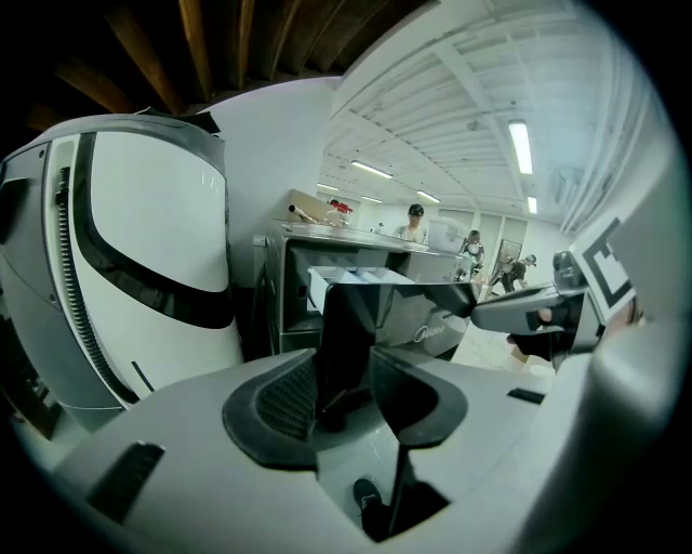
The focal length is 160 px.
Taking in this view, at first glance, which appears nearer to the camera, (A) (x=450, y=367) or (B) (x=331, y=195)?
(A) (x=450, y=367)

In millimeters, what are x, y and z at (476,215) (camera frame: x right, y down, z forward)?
(4611, -2048, 4649)

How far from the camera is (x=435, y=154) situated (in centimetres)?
248.8

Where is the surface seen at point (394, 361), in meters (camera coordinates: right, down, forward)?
(0.029, 0.053, 0.089)

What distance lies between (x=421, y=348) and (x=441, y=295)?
5.5 cm

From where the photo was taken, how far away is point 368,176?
420.6 centimetres

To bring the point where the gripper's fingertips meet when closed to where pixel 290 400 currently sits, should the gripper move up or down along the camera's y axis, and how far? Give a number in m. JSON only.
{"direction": "down", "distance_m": 0.021}

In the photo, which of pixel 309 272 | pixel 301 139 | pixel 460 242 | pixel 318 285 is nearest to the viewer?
pixel 318 285

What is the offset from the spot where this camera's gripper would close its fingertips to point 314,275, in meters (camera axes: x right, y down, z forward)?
(-0.046, -0.052, 0.087)

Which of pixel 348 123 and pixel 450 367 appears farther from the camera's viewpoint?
pixel 348 123

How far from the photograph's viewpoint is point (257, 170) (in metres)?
1.155

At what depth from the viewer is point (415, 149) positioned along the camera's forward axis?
253.3cm

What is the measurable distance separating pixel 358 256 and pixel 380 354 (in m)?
0.155

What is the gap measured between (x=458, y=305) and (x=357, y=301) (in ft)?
0.399

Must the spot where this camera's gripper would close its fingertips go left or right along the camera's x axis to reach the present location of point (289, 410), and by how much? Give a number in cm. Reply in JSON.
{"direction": "left", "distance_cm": 4.1}

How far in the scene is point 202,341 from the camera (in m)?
0.281

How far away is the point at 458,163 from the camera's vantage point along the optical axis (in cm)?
253.5

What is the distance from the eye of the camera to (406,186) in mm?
4614

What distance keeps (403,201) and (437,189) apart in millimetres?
1266

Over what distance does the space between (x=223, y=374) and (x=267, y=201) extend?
61.27 inches

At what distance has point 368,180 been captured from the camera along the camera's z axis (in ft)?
14.416

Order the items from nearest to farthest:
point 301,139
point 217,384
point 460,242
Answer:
point 217,384
point 460,242
point 301,139

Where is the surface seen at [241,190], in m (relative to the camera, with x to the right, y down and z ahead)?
(-0.861, -0.693, 1.141)

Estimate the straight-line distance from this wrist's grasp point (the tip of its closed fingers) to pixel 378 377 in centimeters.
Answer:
2.5

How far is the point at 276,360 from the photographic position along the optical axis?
0.090 metres

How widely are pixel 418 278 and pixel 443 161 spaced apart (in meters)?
3.811

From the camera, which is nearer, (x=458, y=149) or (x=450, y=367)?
(x=450, y=367)
